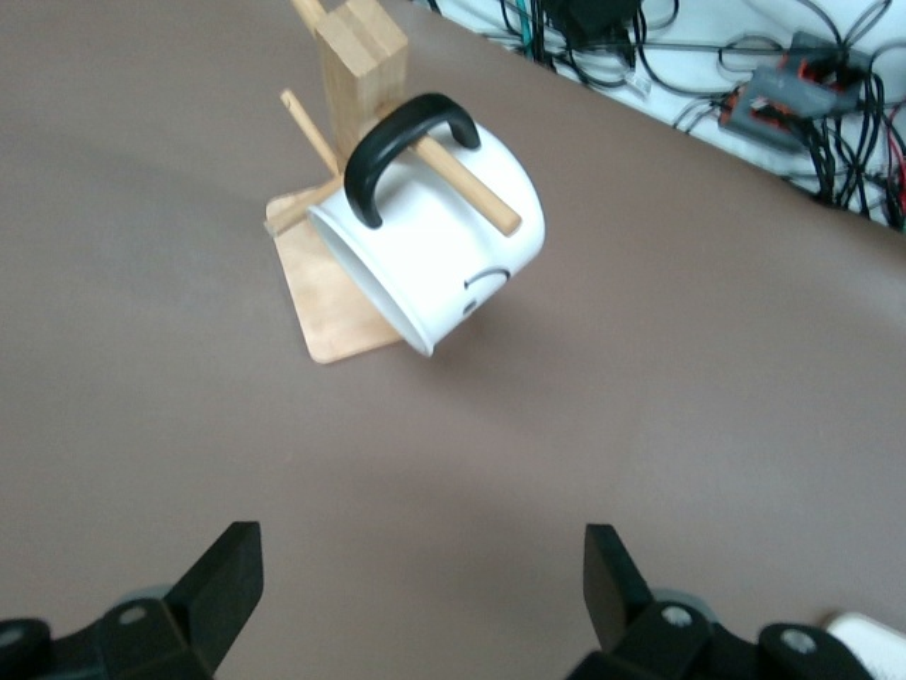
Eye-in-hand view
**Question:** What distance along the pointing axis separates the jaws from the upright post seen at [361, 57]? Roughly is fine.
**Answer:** The upright post seen at [361, 57]: 5 cm.

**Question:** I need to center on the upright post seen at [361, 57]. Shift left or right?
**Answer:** That's left.

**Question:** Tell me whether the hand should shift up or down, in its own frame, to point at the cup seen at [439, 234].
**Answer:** To aim directly at the cup seen at [439, 234], the end effector must shift, in its own frame, up.

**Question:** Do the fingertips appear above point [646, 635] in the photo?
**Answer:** Yes.

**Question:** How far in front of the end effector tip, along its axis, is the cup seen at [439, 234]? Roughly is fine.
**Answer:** Still 9 cm.

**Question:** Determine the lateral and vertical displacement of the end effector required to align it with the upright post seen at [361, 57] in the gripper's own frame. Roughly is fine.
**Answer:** It's 2 cm to the left and 16 cm up.

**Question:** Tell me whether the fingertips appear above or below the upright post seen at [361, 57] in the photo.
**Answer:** In the photo, the fingertips are below the upright post seen at [361, 57].

